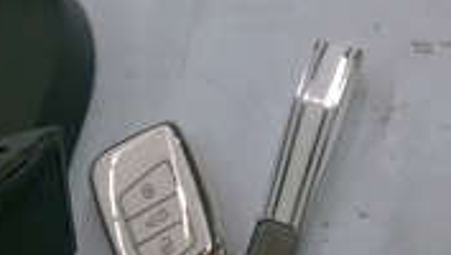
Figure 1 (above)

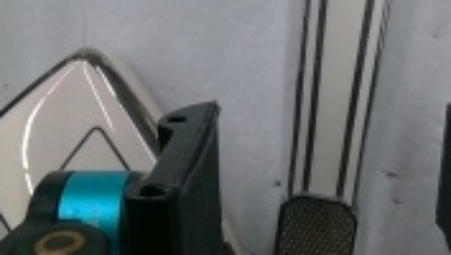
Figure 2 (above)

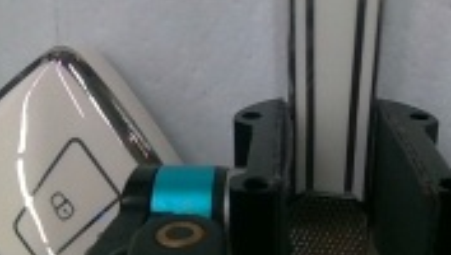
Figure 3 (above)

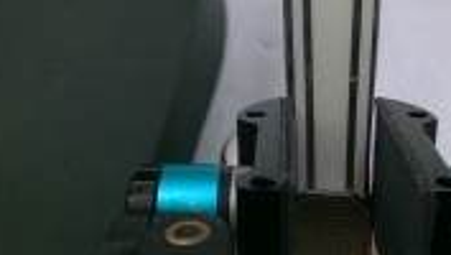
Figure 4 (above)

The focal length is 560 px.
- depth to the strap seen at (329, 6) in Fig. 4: 7.9 cm
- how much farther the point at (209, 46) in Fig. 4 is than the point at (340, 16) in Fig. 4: 11.1 cm
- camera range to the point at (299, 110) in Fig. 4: 8.4 cm
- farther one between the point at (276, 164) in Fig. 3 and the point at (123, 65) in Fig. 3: The point at (123, 65) in Fig. 3
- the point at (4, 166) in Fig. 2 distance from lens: 12.3 cm
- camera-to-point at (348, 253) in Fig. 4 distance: 8.7 cm
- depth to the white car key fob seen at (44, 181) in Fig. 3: 10.8 cm
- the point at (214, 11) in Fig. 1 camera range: 25.0 cm
